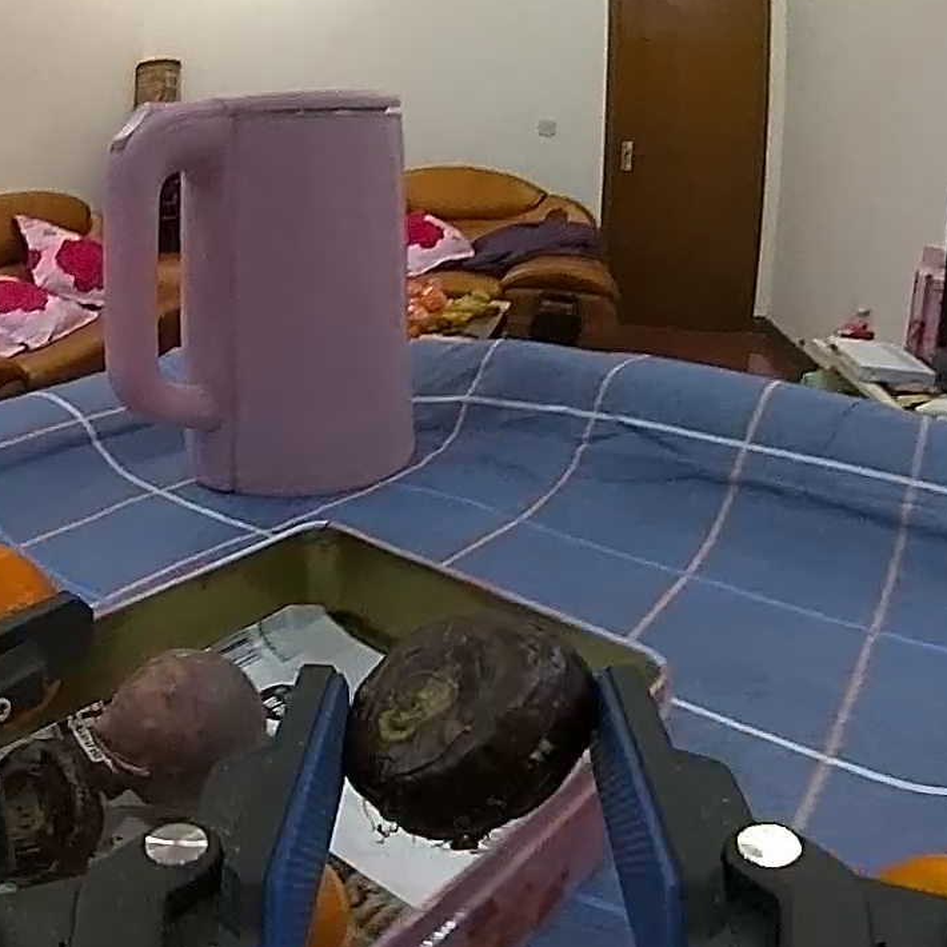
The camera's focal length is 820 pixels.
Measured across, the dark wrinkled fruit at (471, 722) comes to 3 cm.
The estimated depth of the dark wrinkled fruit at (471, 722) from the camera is 11 cm.
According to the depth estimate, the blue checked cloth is 30 cm from the camera.
